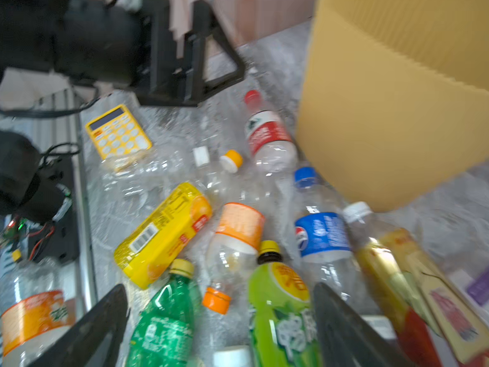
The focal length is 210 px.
I need the width of the orange label @ (241,222). About 5.2 cm.
How far does the orange label @ (241,222) lie from the point of view of this shot? About 25.1 cm.
